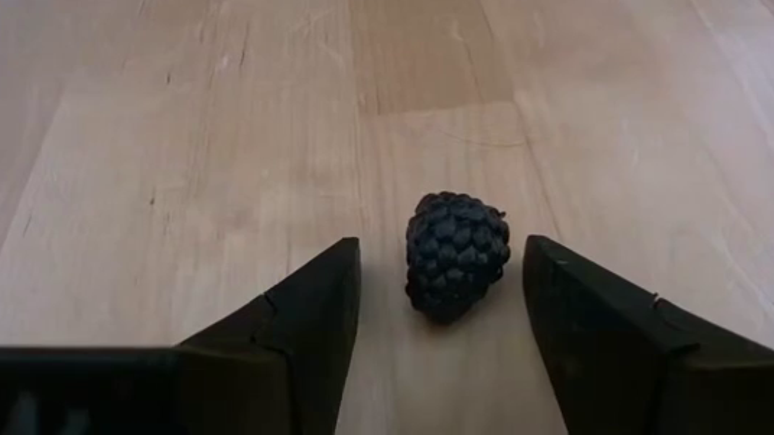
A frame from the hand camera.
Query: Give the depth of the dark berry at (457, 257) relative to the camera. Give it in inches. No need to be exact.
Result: 4 in
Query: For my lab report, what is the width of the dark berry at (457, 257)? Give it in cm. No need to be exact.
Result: 2 cm
